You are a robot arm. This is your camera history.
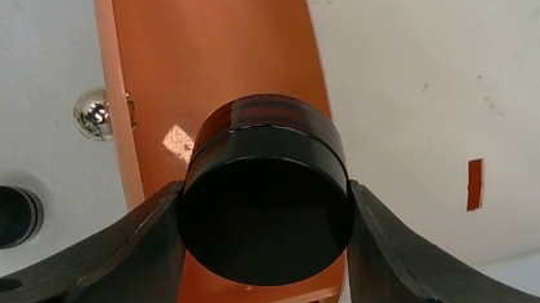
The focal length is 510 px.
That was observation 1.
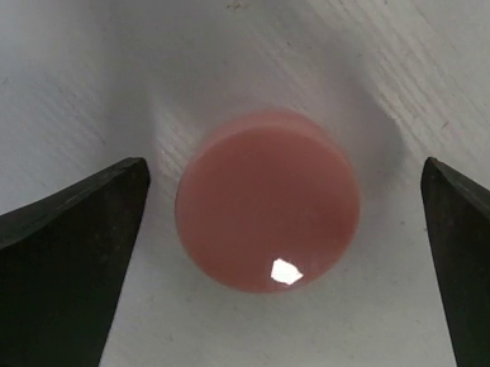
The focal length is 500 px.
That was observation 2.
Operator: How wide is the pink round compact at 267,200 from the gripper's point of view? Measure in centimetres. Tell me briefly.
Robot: Probably around 5.5 centimeters.
